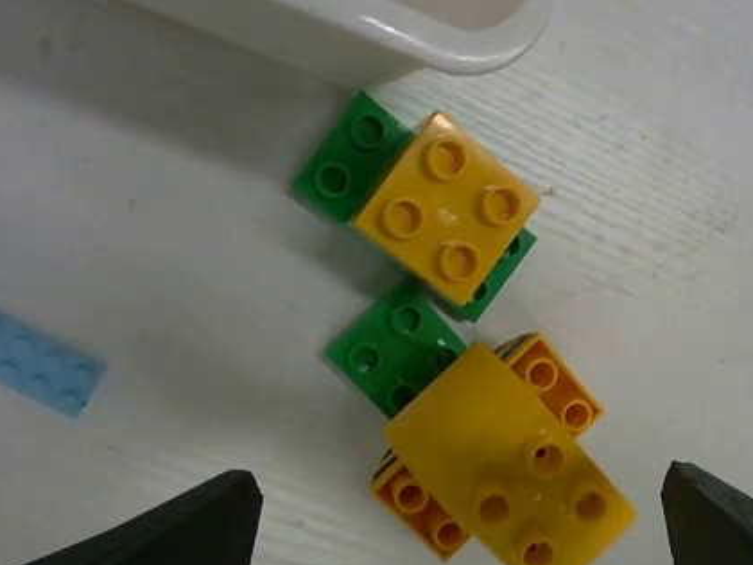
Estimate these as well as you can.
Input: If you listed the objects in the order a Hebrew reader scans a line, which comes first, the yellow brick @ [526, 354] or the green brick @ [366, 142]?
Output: the yellow brick
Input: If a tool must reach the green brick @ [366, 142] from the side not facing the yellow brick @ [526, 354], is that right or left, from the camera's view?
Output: left
